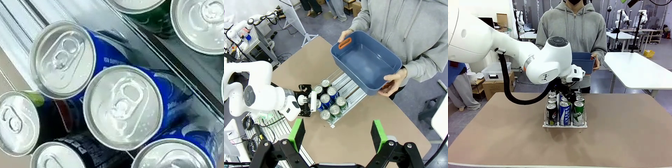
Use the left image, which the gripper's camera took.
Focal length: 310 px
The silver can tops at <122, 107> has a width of 5.1 cm.
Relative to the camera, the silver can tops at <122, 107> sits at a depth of 18.4 cm.
